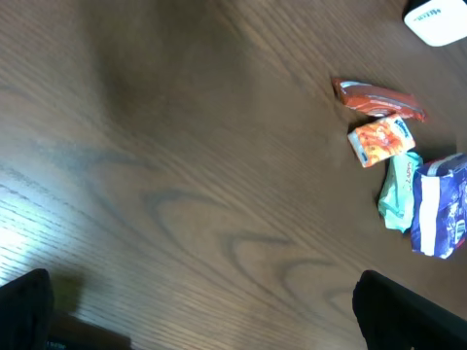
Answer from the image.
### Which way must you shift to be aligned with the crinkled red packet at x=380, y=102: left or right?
right

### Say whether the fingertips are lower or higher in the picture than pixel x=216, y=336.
higher

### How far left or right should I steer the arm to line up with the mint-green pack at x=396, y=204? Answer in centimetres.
27.7 centimetres to the right

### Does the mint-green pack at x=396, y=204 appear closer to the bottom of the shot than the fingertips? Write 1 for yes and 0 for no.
0

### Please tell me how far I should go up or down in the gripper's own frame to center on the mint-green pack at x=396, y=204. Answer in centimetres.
16.2 centimetres down

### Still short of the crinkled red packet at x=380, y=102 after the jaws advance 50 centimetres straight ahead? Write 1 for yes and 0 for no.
0

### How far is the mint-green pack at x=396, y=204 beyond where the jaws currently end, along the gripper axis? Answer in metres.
0.314 metres

